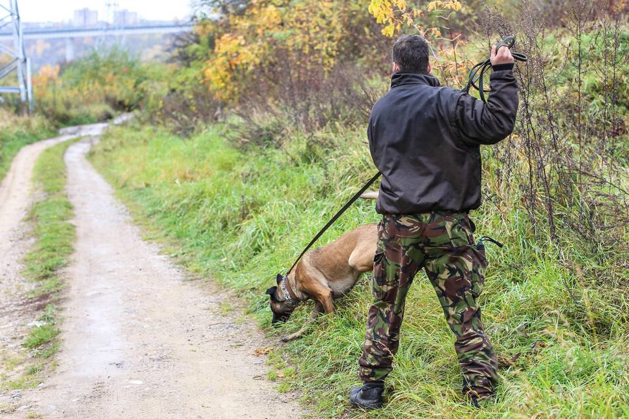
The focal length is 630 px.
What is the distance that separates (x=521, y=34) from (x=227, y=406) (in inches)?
160

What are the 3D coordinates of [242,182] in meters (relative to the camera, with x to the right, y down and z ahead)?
(-1.19, -0.46, 10.61)

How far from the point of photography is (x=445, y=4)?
681 centimetres

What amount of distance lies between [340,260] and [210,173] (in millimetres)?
6874

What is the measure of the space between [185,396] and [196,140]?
11420 mm

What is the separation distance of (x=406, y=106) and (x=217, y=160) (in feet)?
29.7

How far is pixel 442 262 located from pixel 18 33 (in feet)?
107

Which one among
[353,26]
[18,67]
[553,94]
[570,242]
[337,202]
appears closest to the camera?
[570,242]

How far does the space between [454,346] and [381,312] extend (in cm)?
56

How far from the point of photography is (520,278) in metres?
4.98

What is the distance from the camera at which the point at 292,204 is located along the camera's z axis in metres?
8.67

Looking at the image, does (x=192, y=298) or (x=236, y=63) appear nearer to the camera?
(x=192, y=298)

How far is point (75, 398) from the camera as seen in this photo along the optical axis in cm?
483

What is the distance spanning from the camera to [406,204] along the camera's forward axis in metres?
3.67

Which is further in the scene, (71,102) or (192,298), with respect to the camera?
(71,102)

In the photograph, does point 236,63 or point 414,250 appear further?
point 236,63

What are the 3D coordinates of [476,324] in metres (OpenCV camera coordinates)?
(0.94, 0.67, 3.67)

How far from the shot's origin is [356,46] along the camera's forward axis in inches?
562

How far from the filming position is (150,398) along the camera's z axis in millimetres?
4758

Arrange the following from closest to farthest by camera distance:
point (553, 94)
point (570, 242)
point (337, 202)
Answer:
point (570, 242) < point (553, 94) < point (337, 202)

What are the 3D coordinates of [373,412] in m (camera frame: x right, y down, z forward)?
(0.38, 1.30, 4.05)

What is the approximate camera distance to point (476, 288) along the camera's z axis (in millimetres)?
3687

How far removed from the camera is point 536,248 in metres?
5.08
